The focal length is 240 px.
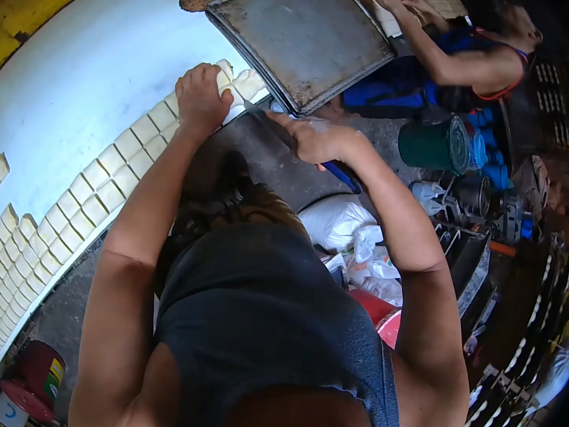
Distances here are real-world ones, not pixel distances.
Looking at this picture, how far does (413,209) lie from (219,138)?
110.1cm

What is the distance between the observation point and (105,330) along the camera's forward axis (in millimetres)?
158

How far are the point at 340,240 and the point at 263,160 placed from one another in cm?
61.2

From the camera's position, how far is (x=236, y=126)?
1.185 m

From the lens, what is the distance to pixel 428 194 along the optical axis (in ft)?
5.243

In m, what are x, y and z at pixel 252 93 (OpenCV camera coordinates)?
(-0.058, -0.252, 0.449)

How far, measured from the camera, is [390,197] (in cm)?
30.5

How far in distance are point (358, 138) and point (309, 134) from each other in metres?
0.071

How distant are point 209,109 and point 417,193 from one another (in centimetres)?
178.6

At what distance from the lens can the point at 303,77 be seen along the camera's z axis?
1.476 ft

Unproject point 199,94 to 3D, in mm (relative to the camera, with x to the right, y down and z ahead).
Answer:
(-141, -209, 358)

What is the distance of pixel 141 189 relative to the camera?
29.2cm

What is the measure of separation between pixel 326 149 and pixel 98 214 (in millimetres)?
435

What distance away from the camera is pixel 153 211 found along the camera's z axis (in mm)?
292

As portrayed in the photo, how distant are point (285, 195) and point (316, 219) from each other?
0.768 feet

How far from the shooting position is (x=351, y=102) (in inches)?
33.70

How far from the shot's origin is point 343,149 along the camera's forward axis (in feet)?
1.018

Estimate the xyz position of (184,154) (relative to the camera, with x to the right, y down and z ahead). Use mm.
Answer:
(-155, -94, 342)
